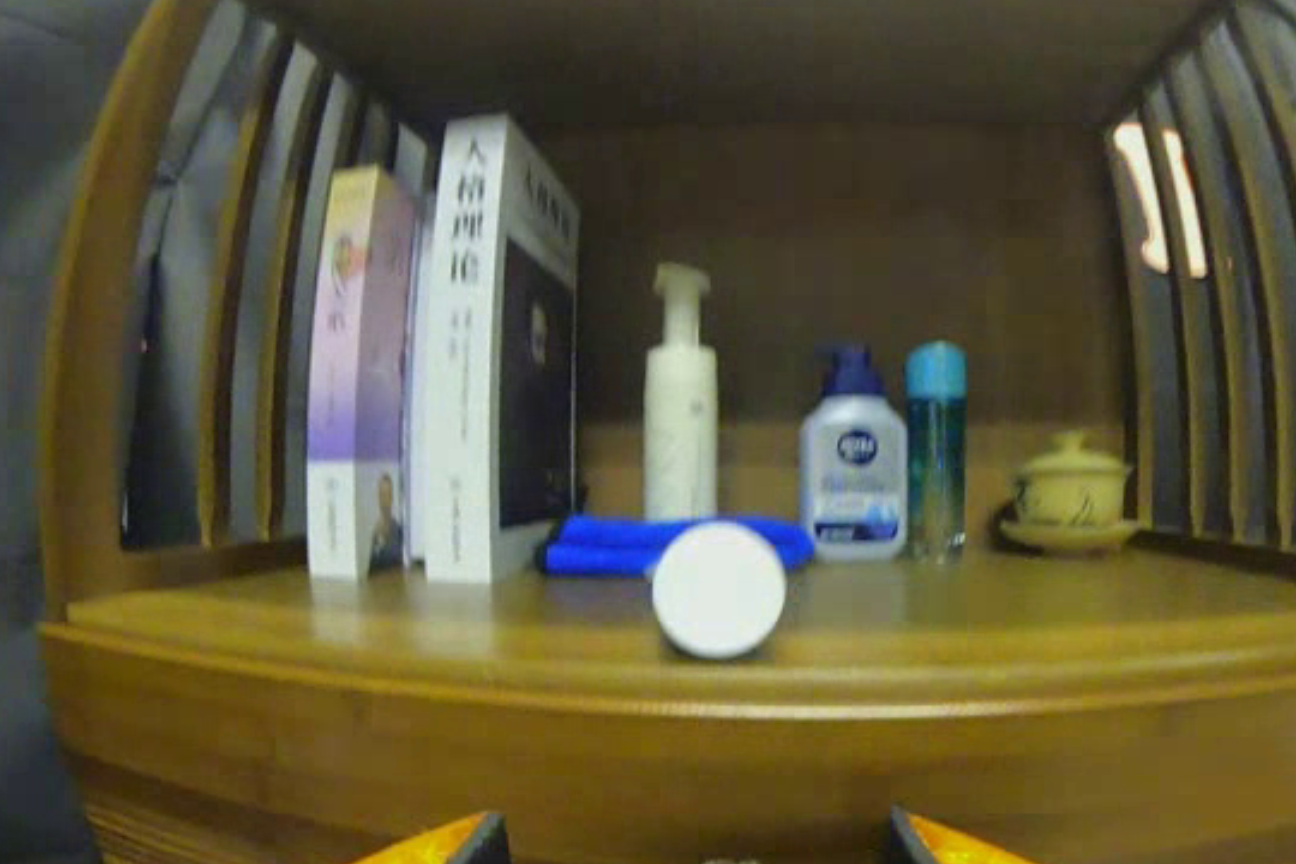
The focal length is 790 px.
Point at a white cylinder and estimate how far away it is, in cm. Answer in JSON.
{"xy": [721, 589], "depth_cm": 21.1}
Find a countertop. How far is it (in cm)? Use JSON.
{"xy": [1083, 620], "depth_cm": 26.1}
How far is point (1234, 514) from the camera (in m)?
0.370
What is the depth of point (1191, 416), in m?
0.416
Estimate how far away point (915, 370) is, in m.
0.440
